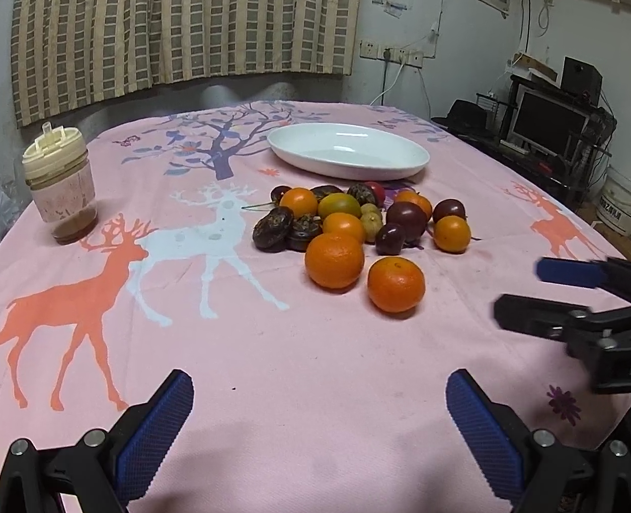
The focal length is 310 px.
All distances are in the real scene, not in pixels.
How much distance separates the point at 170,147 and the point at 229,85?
77.4 centimetres

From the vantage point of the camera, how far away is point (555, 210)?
0.413 m

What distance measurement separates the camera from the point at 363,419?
0.150 meters

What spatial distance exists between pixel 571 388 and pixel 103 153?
0.773 metres

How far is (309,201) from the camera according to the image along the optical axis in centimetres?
29.9

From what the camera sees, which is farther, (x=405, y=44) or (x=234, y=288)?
(x=405, y=44)

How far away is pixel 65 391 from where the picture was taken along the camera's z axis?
14.0 centimetres

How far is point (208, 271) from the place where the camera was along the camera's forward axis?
0.246 m

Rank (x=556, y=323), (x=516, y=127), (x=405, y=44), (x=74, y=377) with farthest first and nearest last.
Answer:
(x=516, y=127)
(x=405, y=44)
(x=74, y=377)
(x=556, y=323)

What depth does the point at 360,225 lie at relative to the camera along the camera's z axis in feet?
0.886

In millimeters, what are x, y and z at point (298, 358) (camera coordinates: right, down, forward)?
(-11, 63, 183)

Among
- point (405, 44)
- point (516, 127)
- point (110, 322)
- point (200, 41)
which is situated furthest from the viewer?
point (516, 127)

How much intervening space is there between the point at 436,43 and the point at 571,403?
1.656 metres

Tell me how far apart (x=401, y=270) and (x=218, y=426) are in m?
0.156

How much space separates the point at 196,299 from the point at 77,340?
10.3cm

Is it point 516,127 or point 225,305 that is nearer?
point 225,305

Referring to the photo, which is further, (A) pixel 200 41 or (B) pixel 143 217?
(A) pixel 200 41

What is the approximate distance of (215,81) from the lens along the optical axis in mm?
1070

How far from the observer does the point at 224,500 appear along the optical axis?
0.355 ft

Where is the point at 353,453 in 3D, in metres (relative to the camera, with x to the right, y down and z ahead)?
(0.019, 0.099, 0.133)

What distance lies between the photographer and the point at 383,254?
10.84 inches

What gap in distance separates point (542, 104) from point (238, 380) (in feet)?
5.922

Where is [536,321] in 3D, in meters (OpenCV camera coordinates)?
(0.099, 0.026, 0.111)
